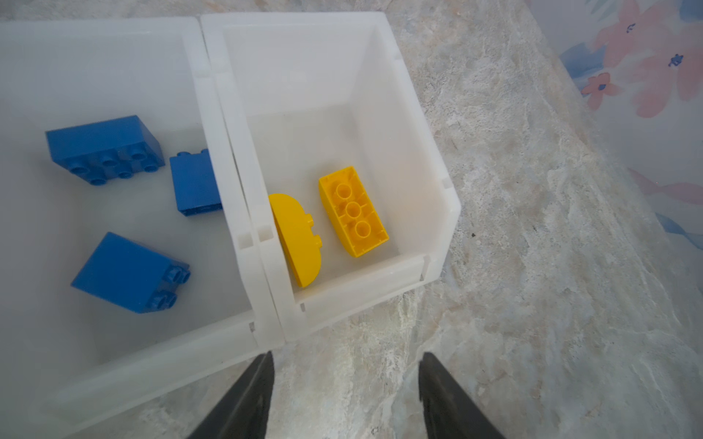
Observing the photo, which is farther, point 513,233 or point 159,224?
point 513,233

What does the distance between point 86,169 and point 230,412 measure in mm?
181

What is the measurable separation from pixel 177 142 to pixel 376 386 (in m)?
0.239

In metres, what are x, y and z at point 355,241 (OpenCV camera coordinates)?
(0.007, 0.012, 0.193)

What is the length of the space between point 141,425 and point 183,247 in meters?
0.106

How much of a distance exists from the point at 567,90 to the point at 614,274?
227 mm

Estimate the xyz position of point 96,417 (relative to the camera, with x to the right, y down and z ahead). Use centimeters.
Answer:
(-12.8, 9.3, 12.6)

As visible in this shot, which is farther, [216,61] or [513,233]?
[513,233]

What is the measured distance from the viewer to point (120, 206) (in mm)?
176

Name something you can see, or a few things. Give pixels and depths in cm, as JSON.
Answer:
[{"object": "containers", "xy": [380, 132], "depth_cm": 20.0}]

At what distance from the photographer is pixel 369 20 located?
17.0cm

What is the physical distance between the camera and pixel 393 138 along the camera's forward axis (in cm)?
18.4

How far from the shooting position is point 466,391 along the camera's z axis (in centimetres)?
20.9

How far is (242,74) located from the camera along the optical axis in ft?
0.562

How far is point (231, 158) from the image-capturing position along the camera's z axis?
0.414ft

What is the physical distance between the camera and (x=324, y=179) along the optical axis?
195 mm

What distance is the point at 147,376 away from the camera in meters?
0.129
